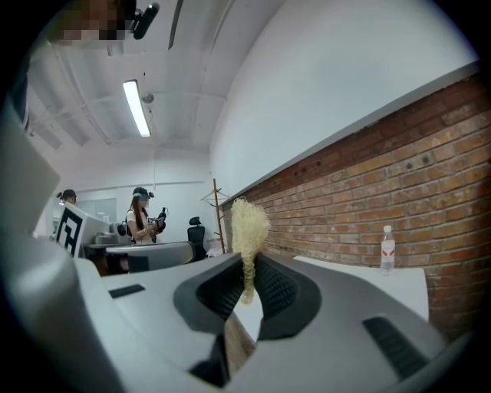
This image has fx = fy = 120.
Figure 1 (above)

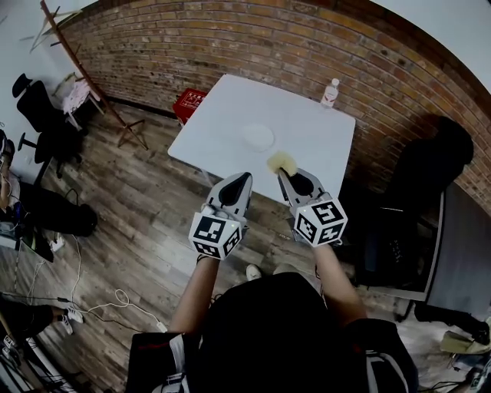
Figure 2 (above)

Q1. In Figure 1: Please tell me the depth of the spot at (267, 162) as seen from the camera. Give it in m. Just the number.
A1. 0.88

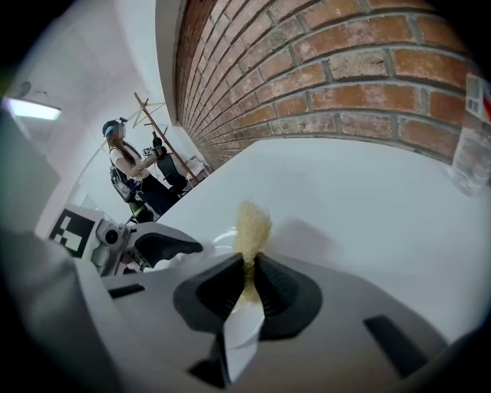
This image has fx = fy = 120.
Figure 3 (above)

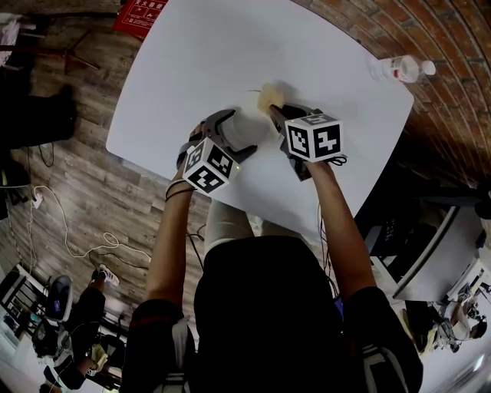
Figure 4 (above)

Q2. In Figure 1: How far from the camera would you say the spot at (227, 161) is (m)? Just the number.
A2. 1.72

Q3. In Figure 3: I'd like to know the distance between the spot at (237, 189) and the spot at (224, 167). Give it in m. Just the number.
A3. 0.20

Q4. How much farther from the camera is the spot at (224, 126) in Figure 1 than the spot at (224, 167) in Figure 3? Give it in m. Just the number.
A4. 1.39

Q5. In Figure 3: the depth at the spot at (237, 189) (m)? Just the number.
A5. 0.26

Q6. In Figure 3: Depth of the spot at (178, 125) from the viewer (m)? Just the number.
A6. 1.85

